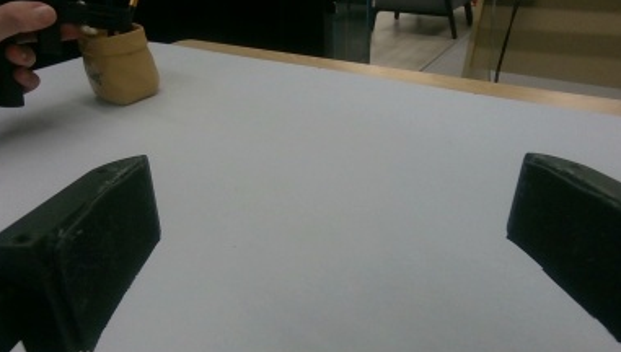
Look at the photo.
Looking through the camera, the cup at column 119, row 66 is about 38.7 cm away.
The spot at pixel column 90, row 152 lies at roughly 32.5 cm from the camera.
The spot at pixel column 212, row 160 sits 30.5 cm from the camera.
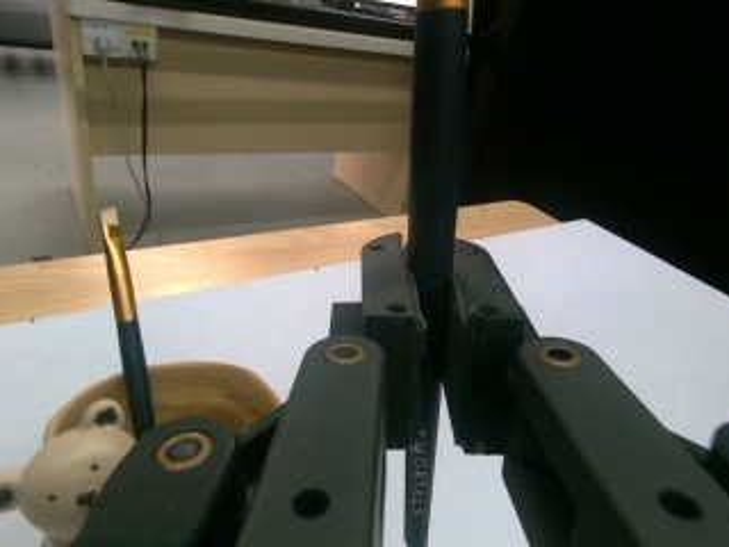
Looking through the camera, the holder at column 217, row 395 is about 19.9 cm away.
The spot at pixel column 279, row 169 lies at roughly 240.1 cm from the camera.
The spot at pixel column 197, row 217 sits 188.2 cm from the camera.
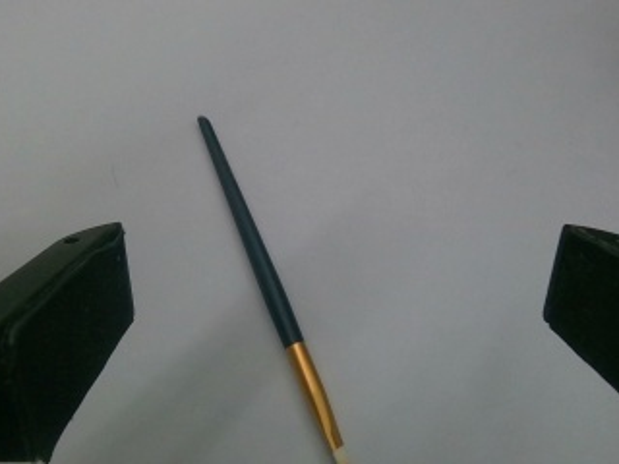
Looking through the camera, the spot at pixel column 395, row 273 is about 17.4 cm away.
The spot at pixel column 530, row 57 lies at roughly 26.3 cm from the camera.
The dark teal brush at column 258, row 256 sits 16.0 cm from the camera.
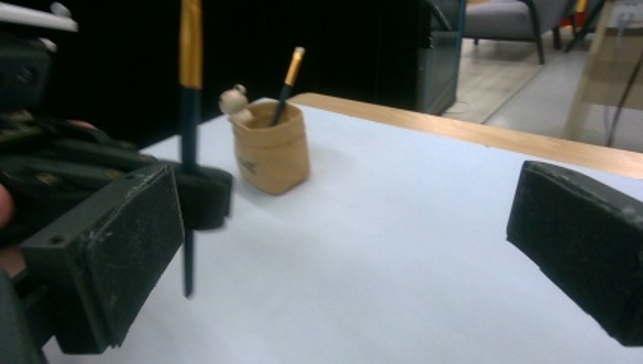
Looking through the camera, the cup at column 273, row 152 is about 32.1 cm away.
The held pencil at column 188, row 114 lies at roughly 13.9 cm from the camera.
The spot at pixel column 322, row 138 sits 45.1 cm from the camera.
